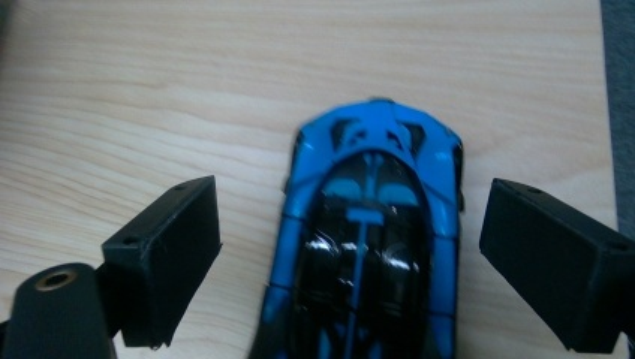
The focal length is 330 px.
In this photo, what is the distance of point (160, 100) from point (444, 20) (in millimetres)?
167

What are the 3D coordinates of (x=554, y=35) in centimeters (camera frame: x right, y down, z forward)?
(12.2, -7.4, 16.6)

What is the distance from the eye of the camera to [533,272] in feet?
0.256

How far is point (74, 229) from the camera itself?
161 millimetres

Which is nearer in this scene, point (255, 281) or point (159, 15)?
point (255, 281)

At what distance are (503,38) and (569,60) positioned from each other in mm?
32

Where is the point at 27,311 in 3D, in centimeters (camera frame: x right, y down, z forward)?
(-4.6, 2.1, 5.2)

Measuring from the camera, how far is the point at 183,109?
182mm

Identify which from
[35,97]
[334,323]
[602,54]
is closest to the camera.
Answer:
[334,323]

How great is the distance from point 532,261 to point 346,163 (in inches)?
2.68

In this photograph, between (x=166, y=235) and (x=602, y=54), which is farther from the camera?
(x=602, y=54)

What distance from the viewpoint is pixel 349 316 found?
101mm

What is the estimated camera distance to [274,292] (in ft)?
0.360

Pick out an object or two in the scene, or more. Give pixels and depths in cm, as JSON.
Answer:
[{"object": "blue toy car", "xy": [372, 231], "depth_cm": 11.0}]

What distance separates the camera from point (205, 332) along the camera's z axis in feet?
0.432

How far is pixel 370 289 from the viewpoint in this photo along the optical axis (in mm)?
103

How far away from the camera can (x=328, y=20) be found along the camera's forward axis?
195 mm

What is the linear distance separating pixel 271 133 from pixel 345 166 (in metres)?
0.056
